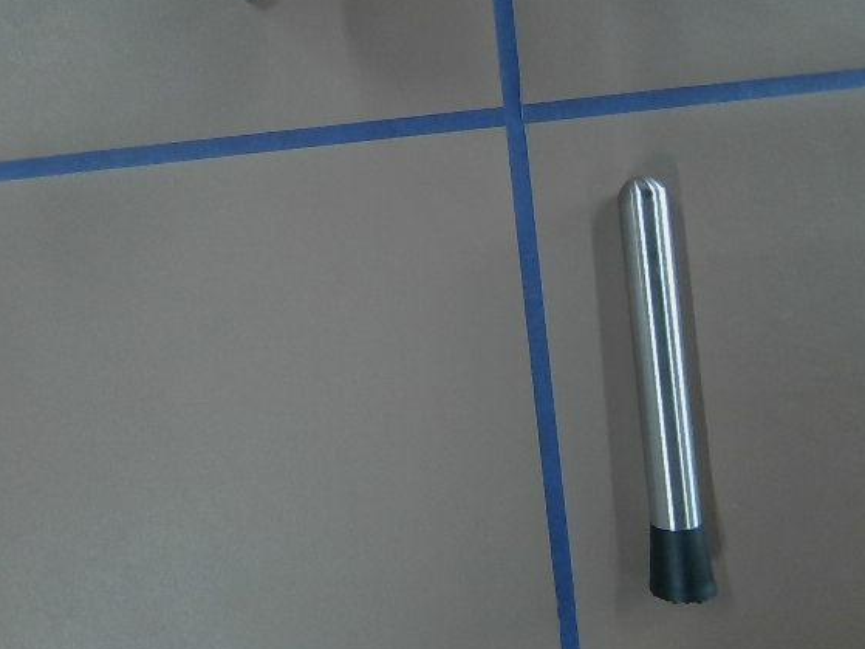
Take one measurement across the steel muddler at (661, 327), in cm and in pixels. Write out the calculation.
Real size ~ 21.6 cm
Endpoints: (649, 177), (684, 603)
Size in the image = sqrt((684 - 649)**2 + (603 - 177)**2) = 427 px
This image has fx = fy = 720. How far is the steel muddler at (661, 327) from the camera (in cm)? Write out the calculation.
Distance from the camera = focal length * real size / size in the image = 720 * 21.6 / 427 = 36.4 cm
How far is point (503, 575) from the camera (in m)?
0.371
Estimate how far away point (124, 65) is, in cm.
36.5
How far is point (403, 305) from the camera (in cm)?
36.8
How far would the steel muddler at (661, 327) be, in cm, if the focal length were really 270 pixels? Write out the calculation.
Distance from the camera = focal length * real size / size in the image = 270 * 21.6 / 427 = 13.7 cm
